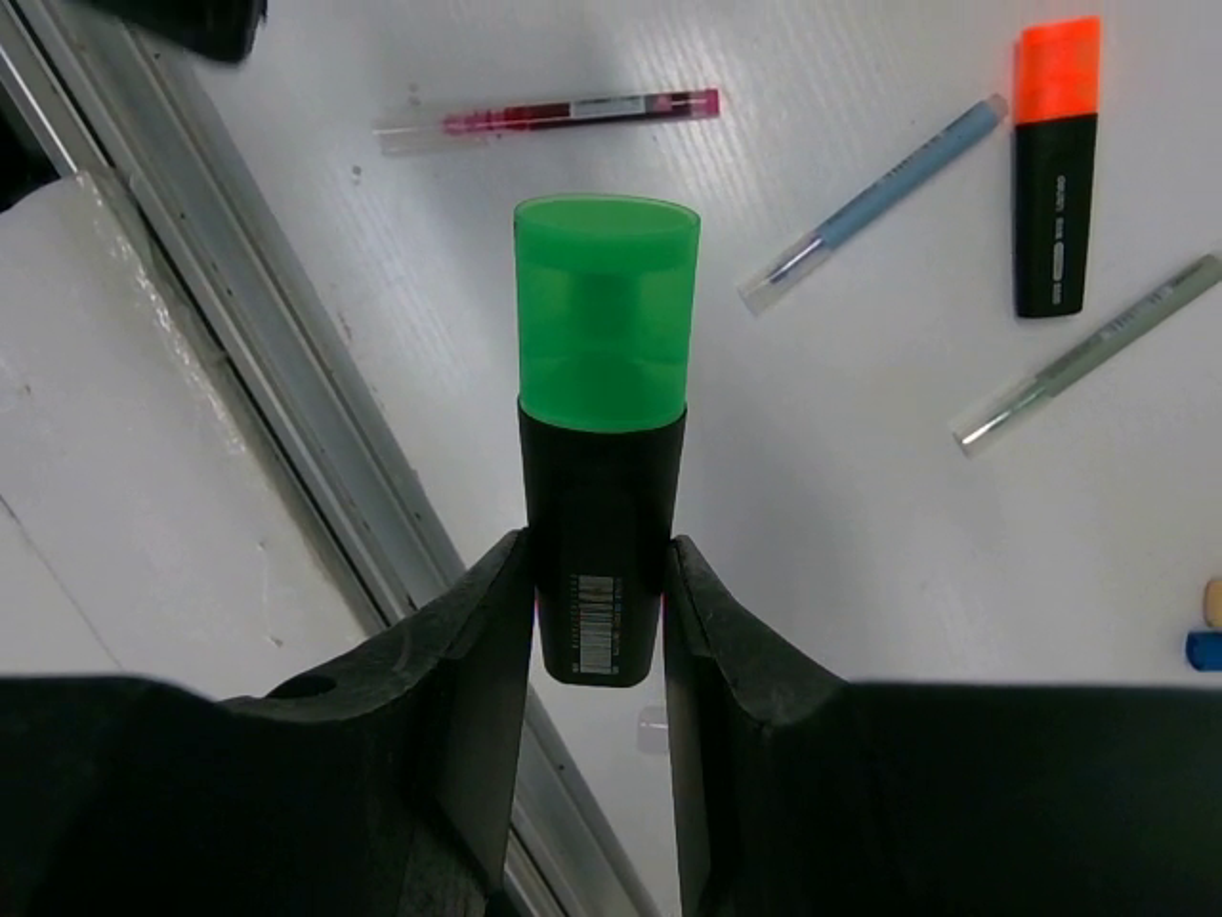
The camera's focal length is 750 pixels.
check: width of the green-capped highlighter at (604, 262) < 0.01 m?
1. No
2. Yes
-> 1
depth from camera for the green-capped highlighter at (604, 262)
1. 0.10 m
2. 0.06 m
-> 1
At what distance from the camera does the orange-capped highlighter at (1058, 56) appear?
1. 0.26 m
2. 0.44 m
-> 1
